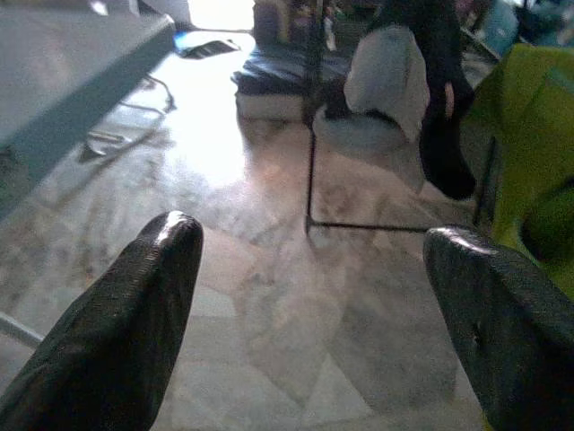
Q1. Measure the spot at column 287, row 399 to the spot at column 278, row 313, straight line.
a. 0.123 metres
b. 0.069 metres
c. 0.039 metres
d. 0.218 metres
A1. d

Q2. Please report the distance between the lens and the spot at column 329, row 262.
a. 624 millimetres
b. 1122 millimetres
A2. b

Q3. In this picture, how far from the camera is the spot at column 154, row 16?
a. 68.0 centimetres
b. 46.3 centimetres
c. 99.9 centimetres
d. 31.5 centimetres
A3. b

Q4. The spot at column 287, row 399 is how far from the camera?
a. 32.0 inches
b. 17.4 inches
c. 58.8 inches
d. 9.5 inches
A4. a

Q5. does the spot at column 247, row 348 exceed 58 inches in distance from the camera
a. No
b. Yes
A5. a

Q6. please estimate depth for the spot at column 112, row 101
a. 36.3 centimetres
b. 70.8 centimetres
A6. a

